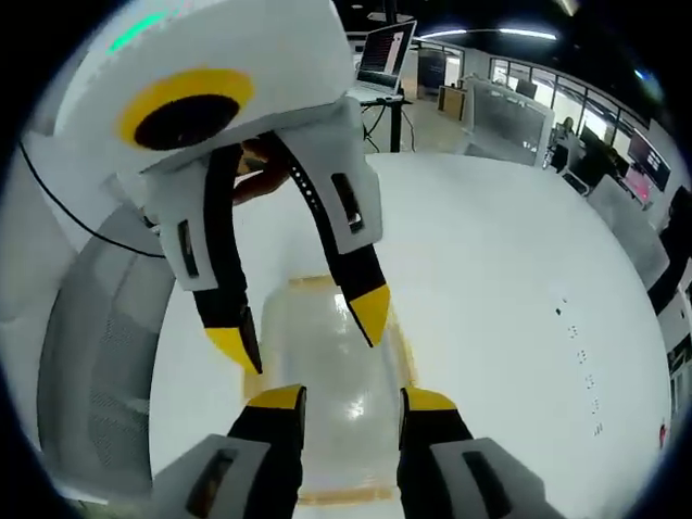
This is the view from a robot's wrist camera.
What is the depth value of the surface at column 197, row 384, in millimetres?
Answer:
197
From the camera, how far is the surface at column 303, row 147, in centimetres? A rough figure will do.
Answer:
8
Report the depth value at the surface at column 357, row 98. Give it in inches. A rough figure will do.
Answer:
19
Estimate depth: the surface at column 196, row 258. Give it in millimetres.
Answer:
88
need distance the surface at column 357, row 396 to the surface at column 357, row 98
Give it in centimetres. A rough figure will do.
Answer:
62
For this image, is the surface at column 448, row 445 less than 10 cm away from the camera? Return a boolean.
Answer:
True
